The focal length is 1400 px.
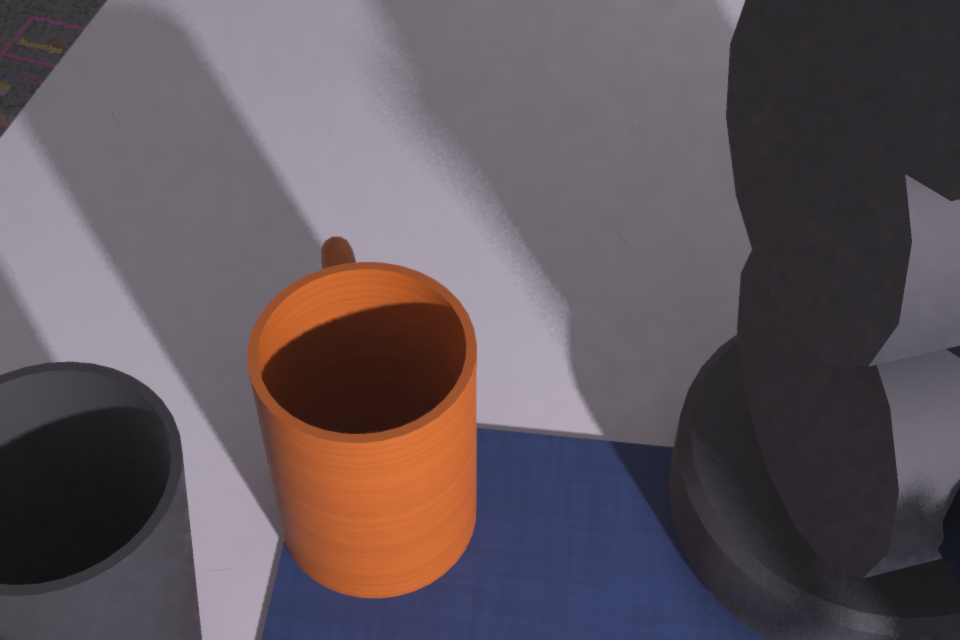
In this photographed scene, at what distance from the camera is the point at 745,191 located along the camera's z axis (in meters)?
0.375

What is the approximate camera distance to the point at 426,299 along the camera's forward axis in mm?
428

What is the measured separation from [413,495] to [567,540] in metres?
0.078

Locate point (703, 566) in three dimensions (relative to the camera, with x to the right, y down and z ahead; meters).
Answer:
(0.072, 0.079, 0.451)

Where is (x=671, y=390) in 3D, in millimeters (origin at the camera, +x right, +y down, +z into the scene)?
(70, 26, 512)

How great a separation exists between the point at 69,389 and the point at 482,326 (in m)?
0.183

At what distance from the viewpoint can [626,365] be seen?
519 mm

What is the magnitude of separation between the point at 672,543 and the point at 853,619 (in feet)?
0.237

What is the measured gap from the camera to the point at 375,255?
0.553 metres

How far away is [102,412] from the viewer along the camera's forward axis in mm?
395

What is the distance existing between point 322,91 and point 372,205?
2.88 inches

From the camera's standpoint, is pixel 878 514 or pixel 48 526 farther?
pixel 48 526

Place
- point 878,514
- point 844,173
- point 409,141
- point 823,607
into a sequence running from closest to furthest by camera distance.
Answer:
point 844,173, point 878,514, point 823,607, point 409,141

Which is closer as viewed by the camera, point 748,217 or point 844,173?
point 844,173

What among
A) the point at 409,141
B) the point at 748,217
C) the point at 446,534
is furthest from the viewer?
the point at 409,141

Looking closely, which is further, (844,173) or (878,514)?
(878,514)

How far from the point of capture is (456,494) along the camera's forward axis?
433mm

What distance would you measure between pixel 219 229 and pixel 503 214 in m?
0.114

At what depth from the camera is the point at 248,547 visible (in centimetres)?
47.0

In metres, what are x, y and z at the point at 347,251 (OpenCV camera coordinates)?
(-0.042, -0.022, 0.447)

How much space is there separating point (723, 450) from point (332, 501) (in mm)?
128

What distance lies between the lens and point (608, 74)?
24.42 inches

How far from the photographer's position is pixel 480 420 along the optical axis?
1.650ft
